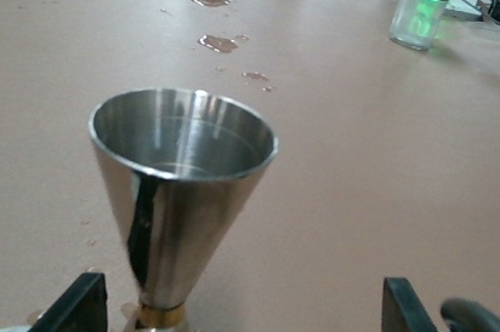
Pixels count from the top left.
Give me the side offset to the steel cone cup seen at <182, 154>, measured from the fingertips. (in cm) left: 1.6
